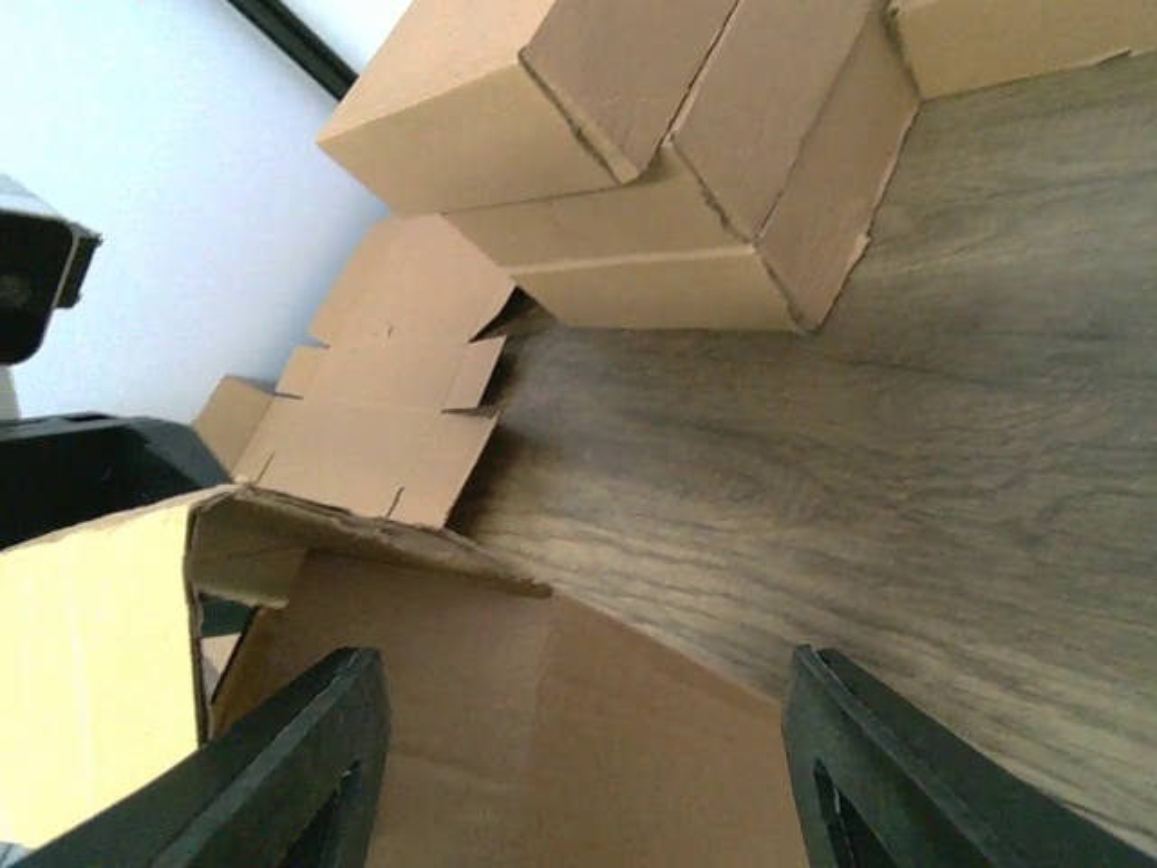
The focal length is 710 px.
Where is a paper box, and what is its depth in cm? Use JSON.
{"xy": [742, 234], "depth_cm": 29.7}
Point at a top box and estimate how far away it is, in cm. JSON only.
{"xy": [496, 100], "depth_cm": 25.4}
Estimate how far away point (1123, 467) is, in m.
0.228
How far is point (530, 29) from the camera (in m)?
0.235
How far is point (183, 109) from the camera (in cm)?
70.5
